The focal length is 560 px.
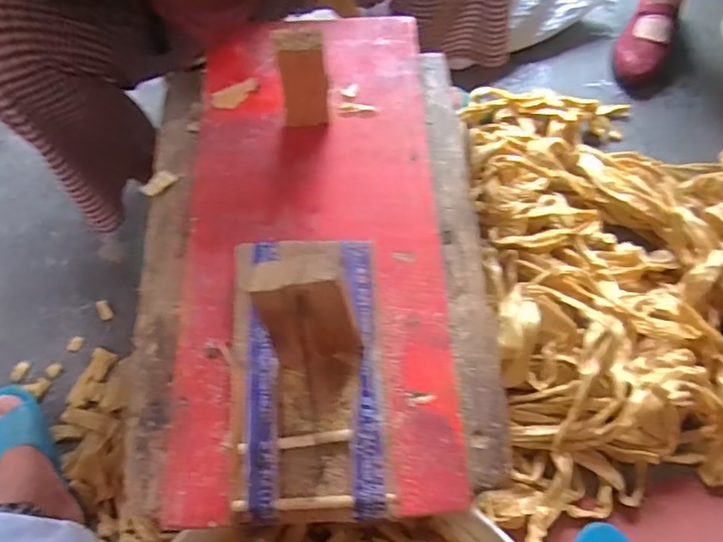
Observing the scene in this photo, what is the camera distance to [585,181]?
844 mm

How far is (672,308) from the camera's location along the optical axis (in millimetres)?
742

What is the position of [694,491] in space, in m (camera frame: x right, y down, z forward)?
(0.422, 0.279, 0.712)

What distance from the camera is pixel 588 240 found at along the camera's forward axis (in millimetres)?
823

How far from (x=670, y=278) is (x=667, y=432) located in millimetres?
235

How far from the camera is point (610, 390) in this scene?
0.68 meters

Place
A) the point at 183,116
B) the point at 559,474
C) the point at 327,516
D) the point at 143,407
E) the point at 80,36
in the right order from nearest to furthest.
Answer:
the point at 327,516
the point at 143,407
the point at 183,116
the point at 80,36
the point at 559,474

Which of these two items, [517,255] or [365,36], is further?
[517,255]

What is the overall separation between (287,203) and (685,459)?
0.66m

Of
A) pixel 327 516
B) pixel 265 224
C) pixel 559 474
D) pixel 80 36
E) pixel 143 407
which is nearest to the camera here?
pixel 327 516

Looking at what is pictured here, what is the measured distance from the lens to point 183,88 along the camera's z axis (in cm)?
45.0

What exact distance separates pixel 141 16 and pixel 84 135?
0.16 m

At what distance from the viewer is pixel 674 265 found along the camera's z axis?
0.79 metres

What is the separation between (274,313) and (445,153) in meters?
0.21

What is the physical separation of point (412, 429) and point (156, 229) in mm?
222

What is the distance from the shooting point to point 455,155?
0.42 metres

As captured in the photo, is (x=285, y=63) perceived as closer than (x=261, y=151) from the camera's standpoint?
Yes

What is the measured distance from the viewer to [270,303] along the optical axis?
27.2 centimetres

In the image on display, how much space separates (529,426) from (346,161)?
0.47 metres

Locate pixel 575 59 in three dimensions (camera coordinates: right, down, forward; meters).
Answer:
(0.410, -0.405, 1.077)

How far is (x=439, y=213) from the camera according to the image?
39.8 cm

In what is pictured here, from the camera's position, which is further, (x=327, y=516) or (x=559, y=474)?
(x=559, y=474)

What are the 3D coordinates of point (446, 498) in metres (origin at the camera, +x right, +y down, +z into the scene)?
(0.047, 0.124, 0.307)
